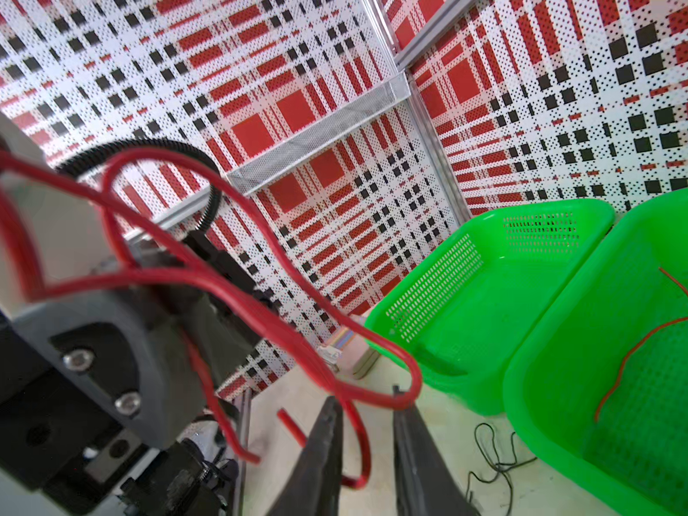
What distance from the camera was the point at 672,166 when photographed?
0.374 m

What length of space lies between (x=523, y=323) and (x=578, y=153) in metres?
0.372

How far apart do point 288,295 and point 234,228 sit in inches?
7.99

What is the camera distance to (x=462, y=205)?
82.7cm

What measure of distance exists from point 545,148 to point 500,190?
6.63 inches

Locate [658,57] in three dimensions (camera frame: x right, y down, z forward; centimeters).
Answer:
(39.5, -23.6, 32.5)

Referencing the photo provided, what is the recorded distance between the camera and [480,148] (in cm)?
66.2

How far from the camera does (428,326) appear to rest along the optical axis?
53.6cm

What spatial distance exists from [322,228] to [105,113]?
0.489m

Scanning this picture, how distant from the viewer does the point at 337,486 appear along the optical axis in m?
0.086

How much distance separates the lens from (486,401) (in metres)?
0.319

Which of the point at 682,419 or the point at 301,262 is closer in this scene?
the point at 682,419

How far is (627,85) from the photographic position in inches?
14.41

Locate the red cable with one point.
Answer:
[262, 312]

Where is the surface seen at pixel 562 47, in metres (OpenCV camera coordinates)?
(0.333, -0.301, 0.407)

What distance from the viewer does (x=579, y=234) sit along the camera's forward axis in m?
0.438

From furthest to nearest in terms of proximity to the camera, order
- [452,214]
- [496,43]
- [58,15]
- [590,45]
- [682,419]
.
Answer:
[452,214] > [58,15] > [496,43] > [590,45] > [682,419]
